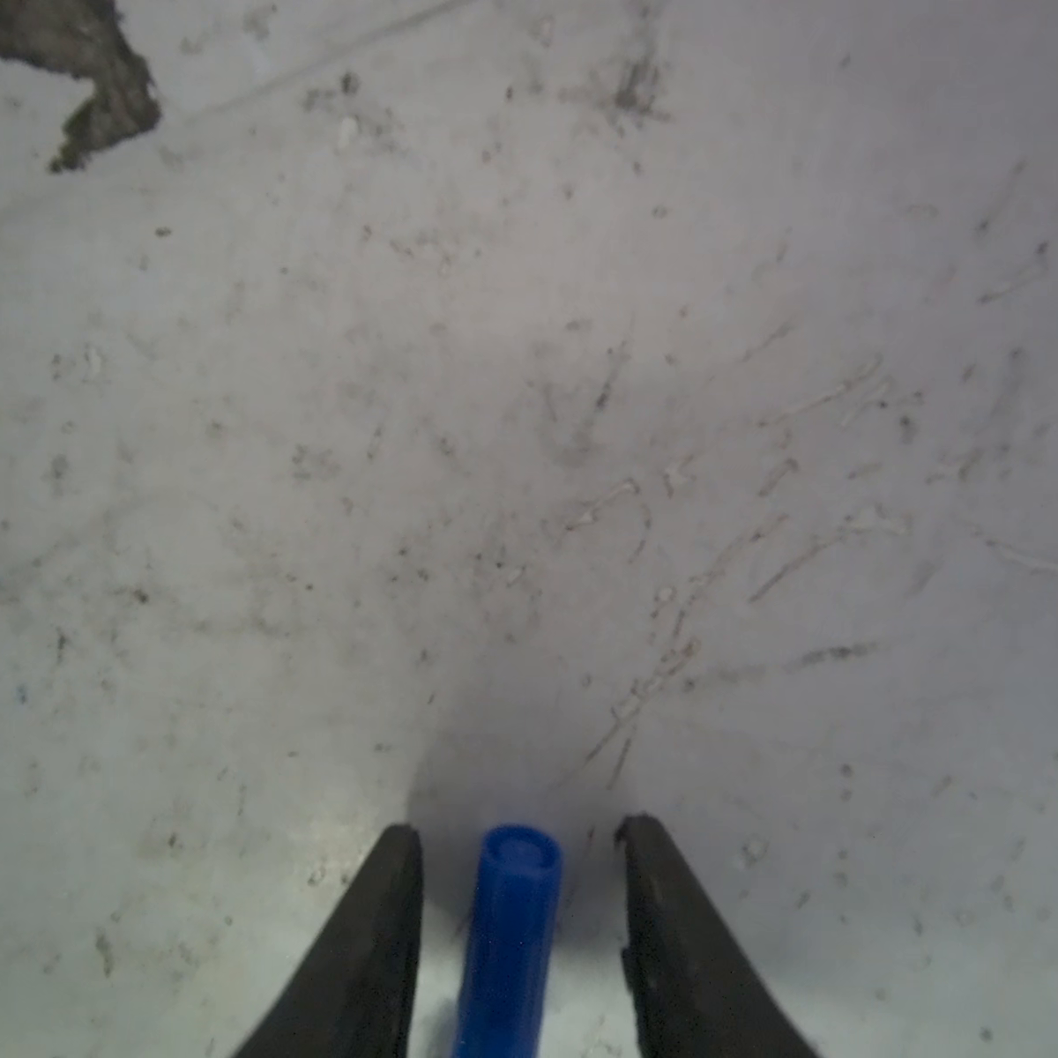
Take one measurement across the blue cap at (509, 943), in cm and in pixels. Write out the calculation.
True span ≈ 1.3 cm
Edge pixels: (467, 938), (551, 949)
Apparent span = √((551 - 467)² + (949 - 938)²) = 85 px
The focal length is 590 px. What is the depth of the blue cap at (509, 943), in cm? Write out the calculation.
Distance = focal length × true span / apparent span = 590 × 1.3 / 85 = 9.0 cm
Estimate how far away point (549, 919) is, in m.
0.09
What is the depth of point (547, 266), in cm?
9.2
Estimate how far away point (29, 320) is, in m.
0.10
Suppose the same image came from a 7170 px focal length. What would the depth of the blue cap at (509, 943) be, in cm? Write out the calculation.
Distance = focal length × true span / apparent span = 7170 × 1.3 / 85 = 109.7 cm
